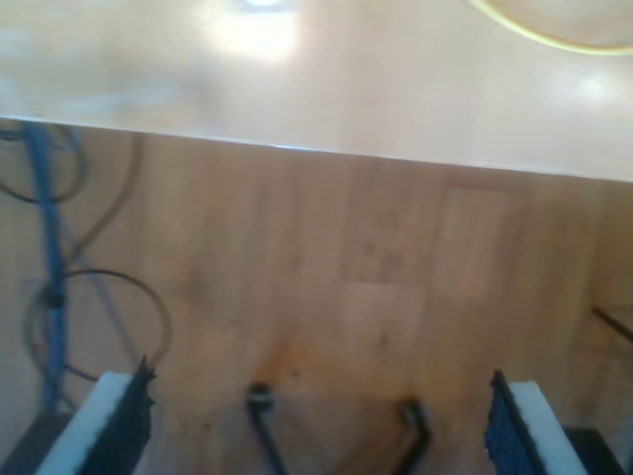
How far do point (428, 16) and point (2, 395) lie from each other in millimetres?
1144

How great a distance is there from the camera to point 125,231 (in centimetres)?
112.1

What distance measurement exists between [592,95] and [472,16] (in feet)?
0.333

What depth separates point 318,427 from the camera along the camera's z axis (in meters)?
1.358

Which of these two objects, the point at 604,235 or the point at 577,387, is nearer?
the point at 604,235

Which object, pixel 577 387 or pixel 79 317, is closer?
pixel 79 317

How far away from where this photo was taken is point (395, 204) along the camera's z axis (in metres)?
1.236

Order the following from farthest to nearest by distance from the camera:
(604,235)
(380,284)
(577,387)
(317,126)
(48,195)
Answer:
(577,387)
(604,235)
(380,284)
(48,195)
(317,126)

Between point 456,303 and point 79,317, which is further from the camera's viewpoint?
point 456,303

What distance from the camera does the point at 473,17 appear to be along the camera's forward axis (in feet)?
1.183

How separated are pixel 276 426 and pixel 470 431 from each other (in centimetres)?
48.2

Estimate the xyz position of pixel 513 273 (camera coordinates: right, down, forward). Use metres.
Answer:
(0.426, 0.087, 1.358)

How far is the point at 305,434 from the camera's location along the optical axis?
4.443 ft

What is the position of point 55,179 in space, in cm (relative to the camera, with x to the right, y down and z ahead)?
(-47.2, -9.7, 106.9)

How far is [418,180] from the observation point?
1232 mm

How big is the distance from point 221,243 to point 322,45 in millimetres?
859

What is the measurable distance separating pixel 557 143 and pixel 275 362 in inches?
38.35

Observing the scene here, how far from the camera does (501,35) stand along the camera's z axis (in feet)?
1.208

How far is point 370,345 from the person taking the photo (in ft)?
4.345

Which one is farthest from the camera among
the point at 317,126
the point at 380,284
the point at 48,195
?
the point at 380,284

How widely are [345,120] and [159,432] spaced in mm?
1085

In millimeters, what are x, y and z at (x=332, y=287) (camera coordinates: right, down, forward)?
(19, 110, 1257)

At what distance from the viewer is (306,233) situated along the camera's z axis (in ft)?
3.962
